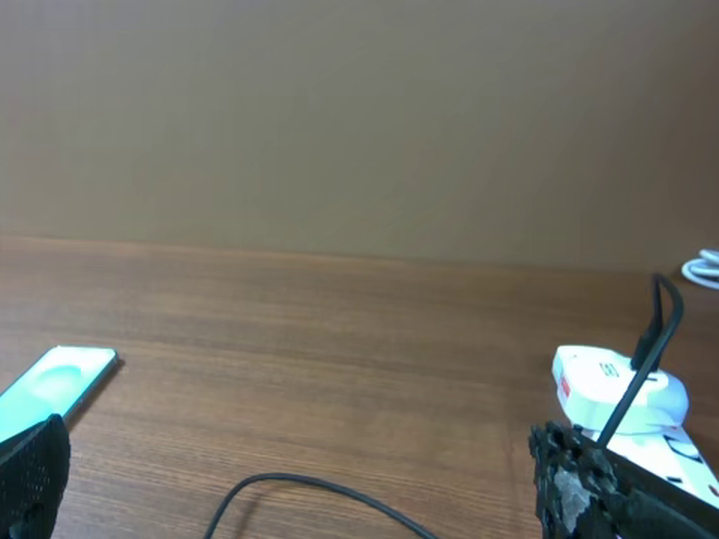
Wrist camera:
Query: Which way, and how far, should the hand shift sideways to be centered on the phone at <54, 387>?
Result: left 205 millimeters
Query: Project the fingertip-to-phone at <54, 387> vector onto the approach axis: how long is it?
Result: 246 millimeters
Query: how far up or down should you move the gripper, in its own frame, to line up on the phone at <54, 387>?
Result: down 181 millimeters
